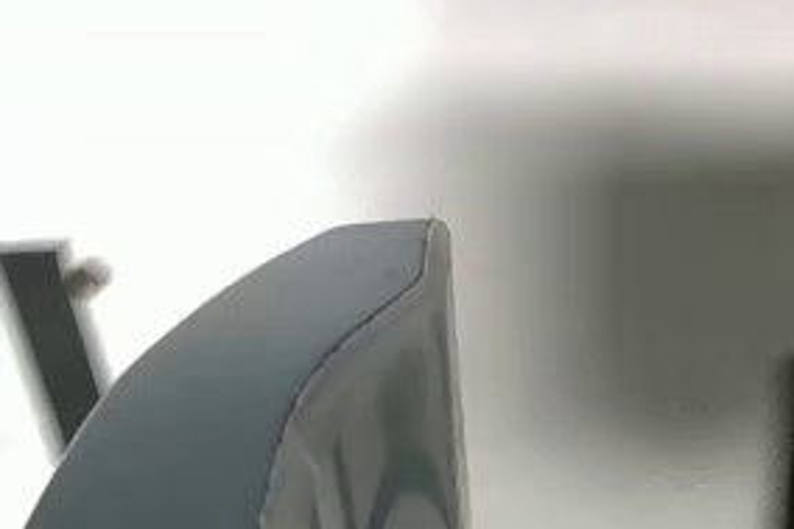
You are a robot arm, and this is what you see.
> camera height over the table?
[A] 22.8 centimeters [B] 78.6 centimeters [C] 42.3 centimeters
[A]
